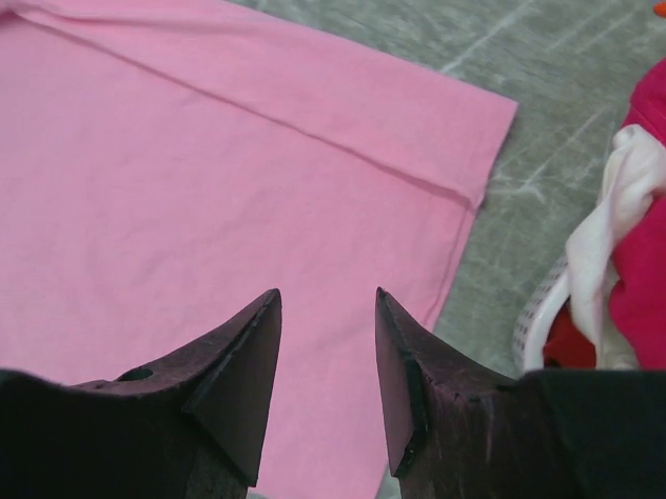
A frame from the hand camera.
Tell me the distance from the viewpoint to the point at 237,306.
(a) 8.7 cm
(b) 66.9 cm
(c) 17.2 cm
(d) 33.9 cm
d
Judge whether the point at 328,271 lies more than 18 cm away from the camera.
(a) Yes
(b) No
a
Depth to the point at 266,39, please.
(a) 20.4 cm
(b) 34.8 cm
b
